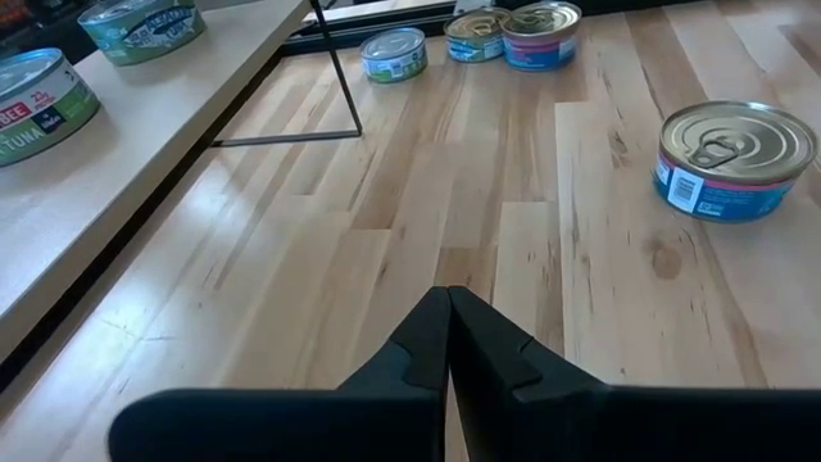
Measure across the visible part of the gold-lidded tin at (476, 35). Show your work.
Physical span ≈ 6.5 cm
Edges: (447, 41), (500, 31)
Apparent span = sqrt((500 - 447)^2 + (41 - 31)^2) = 54 px
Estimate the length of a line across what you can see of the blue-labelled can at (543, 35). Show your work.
Physical span ≈ 7.5 cm
Edges: (503, 35), (574, 35)
Apparent span = 574 - 503 = 71 px
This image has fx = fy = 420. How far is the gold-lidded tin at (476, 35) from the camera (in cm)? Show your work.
Distance = focal length * physical span / apparent span = 420 * 6.5 / 54 = 50.6 cm
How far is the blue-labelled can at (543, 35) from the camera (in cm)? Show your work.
Distance = focal length * physical span / apparent span = 420 * 7.5 / 71 = 44.4 cm
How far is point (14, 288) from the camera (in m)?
0.156
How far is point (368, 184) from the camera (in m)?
0.393
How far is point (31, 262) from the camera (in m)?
0.166
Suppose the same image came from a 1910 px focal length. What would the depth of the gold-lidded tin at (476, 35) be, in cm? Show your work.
Distance = focal length * physical span / apparent span = 1910 * 6.5 / 54 = 229.9 cm
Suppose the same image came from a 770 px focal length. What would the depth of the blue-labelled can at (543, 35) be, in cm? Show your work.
Distance = focal length * physical span / apparent span = 770 * 7.5 / 71 = 81.3 cm
